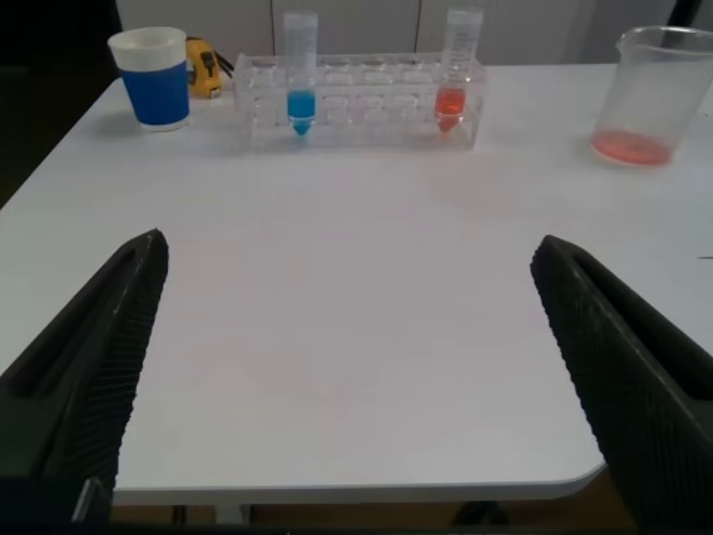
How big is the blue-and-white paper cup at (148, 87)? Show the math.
Real size ~ 10.6 cm
Endpoints: (147, 29), (150, 130)
Size in pixels = sqrt((150 - 147)**2 + (130 - 29)**2) = 101 px
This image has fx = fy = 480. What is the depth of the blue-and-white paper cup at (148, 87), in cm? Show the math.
Depth = focal length * real size / size in pixels = 480 * 10.6 / 101 = 50.4 cm
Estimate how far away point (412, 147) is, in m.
0.482
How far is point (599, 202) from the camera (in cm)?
40.3
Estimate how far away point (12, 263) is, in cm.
36.0
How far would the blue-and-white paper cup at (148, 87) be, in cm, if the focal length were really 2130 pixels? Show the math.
Depth = focal length * real size / size in pixels = 2130 * 10.6 / 101 = 223.5 cm
